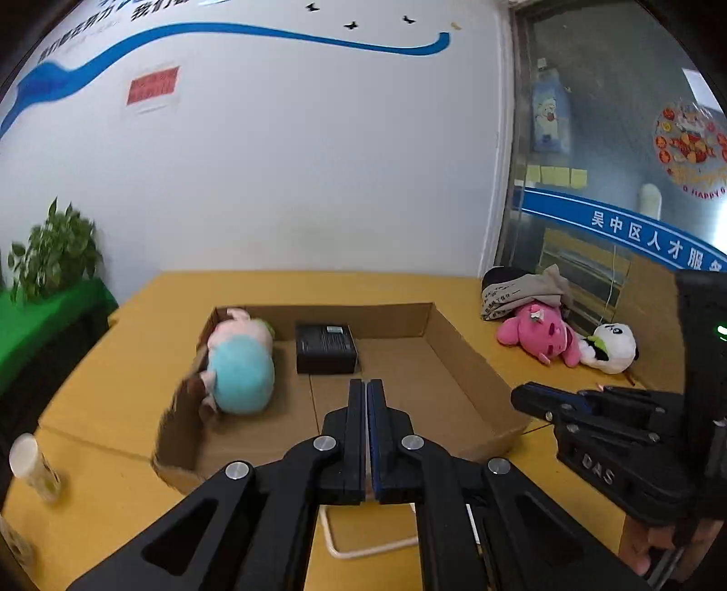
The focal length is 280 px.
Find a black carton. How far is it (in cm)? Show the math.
Pixel: (325, 348)
Edge pixels: (296, 349), (356, 349)
Apparent span = 356 − 296 = 60 px
Real span ≈ 10.0 cm
Distance = focal length × real span / apparent span = 280 × 10.0 / 60 = 46.7 cm
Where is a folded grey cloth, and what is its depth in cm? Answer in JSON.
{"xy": [522, 291], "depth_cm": 67.6}
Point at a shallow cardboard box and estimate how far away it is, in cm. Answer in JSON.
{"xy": [459, 363], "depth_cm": 47.5}
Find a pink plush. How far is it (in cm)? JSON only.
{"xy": [538, 333], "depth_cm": 54.5}
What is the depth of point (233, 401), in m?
0.318
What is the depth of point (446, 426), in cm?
38.2
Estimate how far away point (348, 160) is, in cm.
86.0
